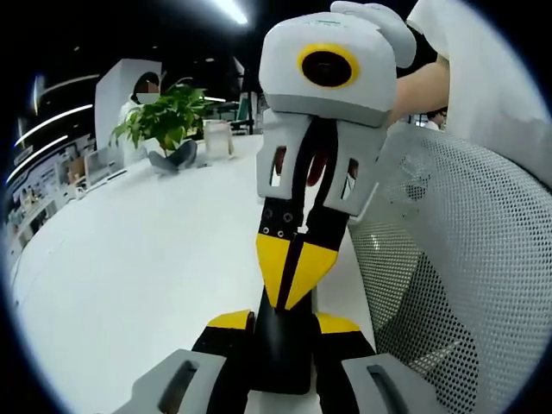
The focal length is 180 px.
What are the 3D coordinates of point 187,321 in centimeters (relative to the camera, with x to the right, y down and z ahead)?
(-7.9, 7.7, 11.5)

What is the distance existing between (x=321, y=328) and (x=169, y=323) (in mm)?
119

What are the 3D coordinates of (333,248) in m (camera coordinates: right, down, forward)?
(0.025, 0.013, 0.096)

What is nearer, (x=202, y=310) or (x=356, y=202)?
(x=356, y=202)

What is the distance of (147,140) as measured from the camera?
0.43m

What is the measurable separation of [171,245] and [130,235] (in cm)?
9.9

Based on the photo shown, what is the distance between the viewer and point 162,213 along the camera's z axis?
259 mm

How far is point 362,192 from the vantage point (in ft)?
0.31

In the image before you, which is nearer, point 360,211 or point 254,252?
point 360,211

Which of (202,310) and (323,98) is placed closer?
(323,98)

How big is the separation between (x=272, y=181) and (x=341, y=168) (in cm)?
4.1

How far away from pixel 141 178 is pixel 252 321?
2.134ft

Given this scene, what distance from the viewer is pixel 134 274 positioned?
0.14 meters

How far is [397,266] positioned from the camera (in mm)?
150

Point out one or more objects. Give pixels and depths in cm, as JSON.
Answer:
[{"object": "white round table", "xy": [147, 259], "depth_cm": 16.8}, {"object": "black remote control", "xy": [283, 349], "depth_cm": 8.3}, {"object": "potted plant", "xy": [168, 122], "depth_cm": 42.2}, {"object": "white jar", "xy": [218, 138], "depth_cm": 51.3}]

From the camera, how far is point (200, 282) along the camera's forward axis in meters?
0.15

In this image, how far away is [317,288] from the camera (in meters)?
0.15

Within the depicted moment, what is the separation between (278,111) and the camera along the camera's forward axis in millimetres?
101
